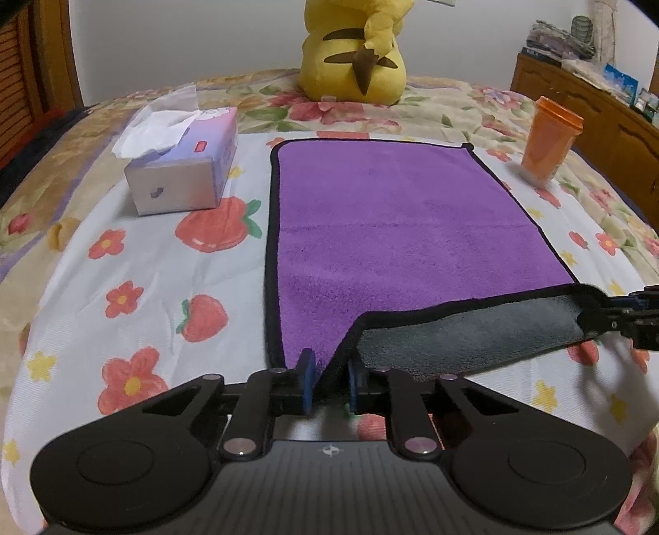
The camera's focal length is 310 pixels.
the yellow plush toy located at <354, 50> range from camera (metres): 0.47
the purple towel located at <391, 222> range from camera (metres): 0.27
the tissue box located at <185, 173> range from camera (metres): 0.24
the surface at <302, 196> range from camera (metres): 0.28
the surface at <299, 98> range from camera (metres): 0.58
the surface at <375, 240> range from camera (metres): 0.25
